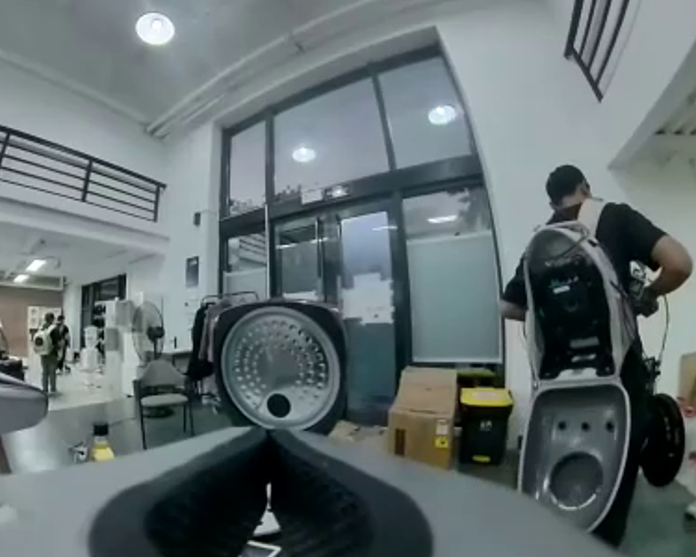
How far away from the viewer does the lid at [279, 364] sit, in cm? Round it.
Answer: approx. 48 centimetres
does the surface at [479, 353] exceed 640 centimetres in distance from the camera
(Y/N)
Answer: N
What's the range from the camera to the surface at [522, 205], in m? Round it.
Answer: approx. 2.39 metres
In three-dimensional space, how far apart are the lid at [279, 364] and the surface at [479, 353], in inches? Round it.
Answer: approx. 104 inches
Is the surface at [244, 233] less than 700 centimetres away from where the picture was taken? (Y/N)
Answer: Y
